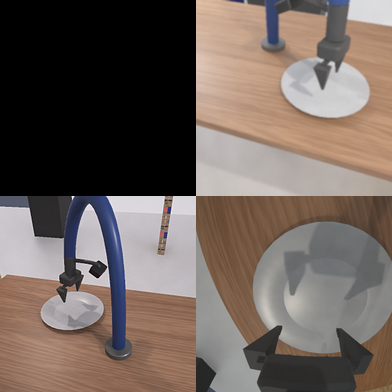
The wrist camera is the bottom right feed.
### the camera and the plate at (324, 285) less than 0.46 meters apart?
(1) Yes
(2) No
(1) Yes

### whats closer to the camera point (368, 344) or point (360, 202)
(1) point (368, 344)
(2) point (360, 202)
(2) point (360, 202)

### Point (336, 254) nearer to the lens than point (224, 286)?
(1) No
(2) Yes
(2) Yes

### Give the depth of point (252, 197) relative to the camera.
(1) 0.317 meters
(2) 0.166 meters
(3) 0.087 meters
(2) 0.166 meters

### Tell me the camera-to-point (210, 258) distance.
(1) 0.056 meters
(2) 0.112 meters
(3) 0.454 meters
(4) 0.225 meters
(4) 0.225 meters

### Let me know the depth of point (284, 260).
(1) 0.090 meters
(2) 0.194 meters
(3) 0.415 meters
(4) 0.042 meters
(2) 0.194 meters

